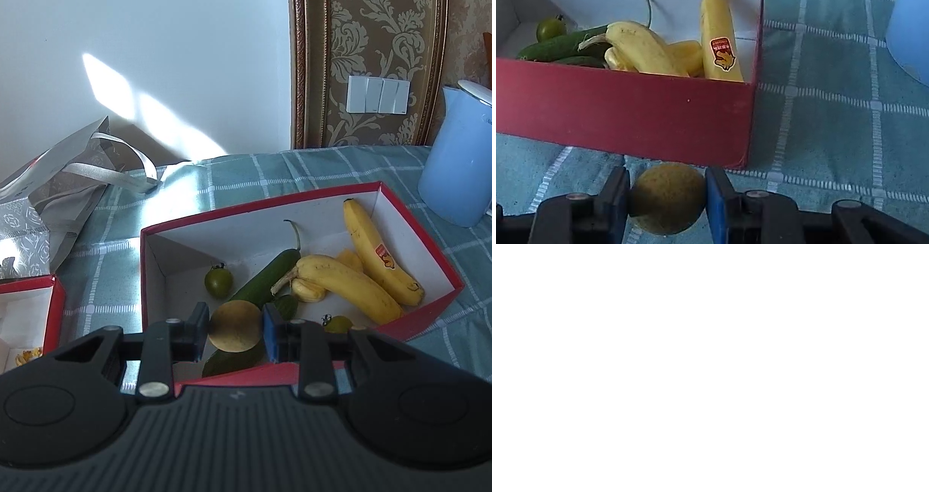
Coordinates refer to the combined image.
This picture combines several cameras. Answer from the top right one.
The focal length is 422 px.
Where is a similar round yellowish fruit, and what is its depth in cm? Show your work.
Pixel: (669, 199)
Endpoints: (666, 236), (669, 163)
Span in pixels = √((669 - 666)² + (236 - 163)²) = 73 px
True span ≈ 2.4 cm
Distance = focal length · true span / span in pixels = 422 · 2.4 / 73 = 13.9 cm
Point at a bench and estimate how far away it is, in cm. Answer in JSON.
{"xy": [924, 179], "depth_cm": 30.8}
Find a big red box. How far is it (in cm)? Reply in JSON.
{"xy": [586, 95], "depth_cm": 31.4}
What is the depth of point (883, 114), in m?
0.368
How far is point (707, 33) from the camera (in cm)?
39.6
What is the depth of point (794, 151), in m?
0.347
